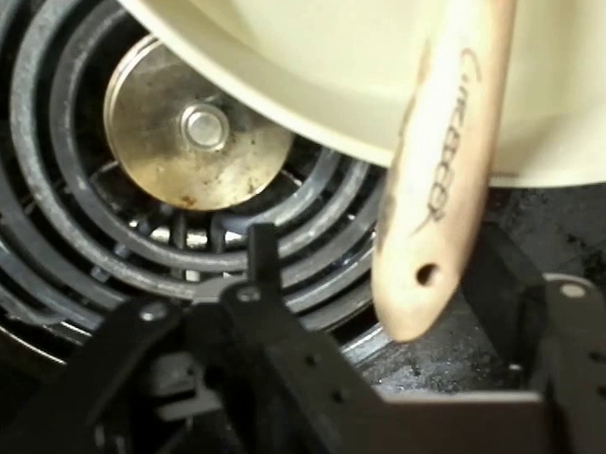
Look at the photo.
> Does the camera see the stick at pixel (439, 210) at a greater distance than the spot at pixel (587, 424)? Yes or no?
Yes
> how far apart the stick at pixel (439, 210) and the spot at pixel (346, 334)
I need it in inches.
4.6 inches
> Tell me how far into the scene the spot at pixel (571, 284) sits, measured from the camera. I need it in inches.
5.2 inches
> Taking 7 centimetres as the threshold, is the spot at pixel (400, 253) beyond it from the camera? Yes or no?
Yes
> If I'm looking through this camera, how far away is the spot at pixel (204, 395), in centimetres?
11.8 centimetres
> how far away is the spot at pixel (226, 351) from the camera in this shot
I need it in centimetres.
11.7 centimetres
